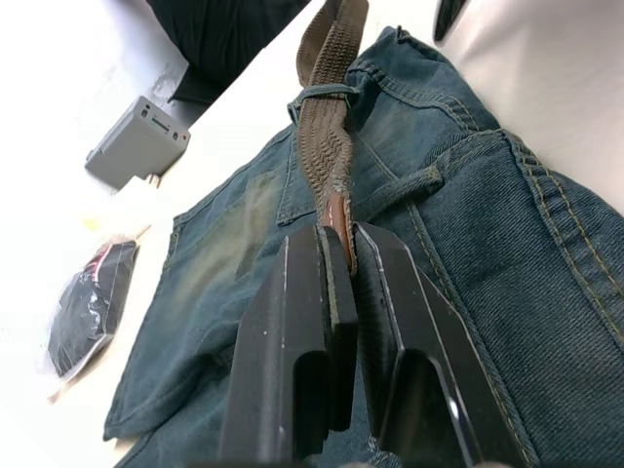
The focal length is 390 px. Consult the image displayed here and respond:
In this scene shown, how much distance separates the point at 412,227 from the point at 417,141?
2.59 inches

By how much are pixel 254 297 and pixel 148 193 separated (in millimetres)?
618

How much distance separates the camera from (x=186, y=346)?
0.944 feet

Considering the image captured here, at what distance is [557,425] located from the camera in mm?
110

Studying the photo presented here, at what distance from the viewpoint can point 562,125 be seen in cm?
18.5

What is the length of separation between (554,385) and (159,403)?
0.26m

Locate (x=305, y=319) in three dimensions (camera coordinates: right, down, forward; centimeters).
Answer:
(-0.1, 1.4, 6.2)

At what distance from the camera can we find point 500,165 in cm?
17.1

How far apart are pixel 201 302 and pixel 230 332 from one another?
0.284 feet

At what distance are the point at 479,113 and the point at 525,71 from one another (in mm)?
49

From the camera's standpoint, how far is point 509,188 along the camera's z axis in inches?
6.42

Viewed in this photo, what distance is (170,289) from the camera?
1.333 ft

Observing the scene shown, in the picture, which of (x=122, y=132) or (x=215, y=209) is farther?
(x=122, y=132)

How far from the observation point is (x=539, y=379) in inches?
4.71

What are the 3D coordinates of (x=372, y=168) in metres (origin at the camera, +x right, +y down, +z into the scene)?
(0.038, -0.041, 0.239)

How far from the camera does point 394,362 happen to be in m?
0.06

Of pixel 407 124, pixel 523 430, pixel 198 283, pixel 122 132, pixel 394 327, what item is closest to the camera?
pixel 394 327

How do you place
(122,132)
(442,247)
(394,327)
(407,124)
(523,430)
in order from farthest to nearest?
(122,132) > (407,124) > (442,247) > (523,430) > (394,327)

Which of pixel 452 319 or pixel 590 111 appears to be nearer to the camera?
pixel 452 319

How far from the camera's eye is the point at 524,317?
132 millimetres

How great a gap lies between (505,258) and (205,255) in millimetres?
299

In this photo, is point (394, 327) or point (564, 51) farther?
point (564, 51)

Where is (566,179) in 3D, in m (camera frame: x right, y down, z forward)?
(0.103, -0.022, 0.153)
